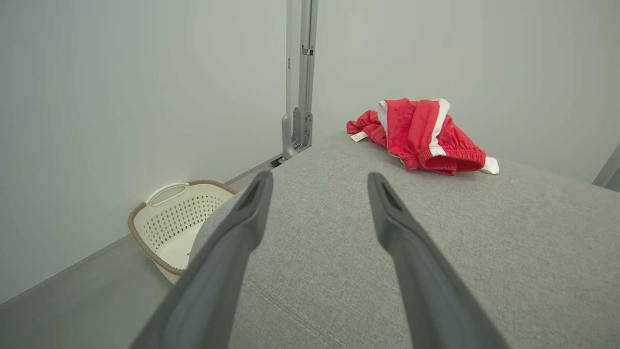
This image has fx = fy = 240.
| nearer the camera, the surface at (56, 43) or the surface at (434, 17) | the surface at (56, 43) |
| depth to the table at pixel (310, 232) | 28.7 cm |
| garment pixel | (422, 135) |
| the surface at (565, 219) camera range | 29.4 cm |
